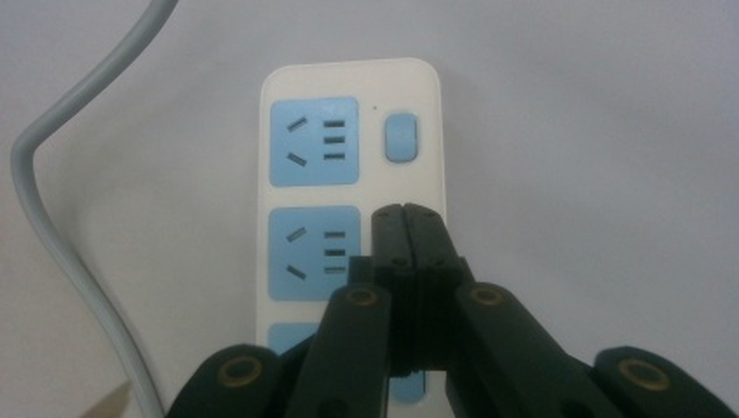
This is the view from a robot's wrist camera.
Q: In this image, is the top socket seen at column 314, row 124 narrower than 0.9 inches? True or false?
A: False.
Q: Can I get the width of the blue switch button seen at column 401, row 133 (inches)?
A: 0.5 inches.
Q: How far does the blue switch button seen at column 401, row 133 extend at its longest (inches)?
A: 0.7 inches.
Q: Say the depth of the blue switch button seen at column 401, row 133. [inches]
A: 5.5 inches.
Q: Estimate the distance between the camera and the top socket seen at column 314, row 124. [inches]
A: 5.7 inches.
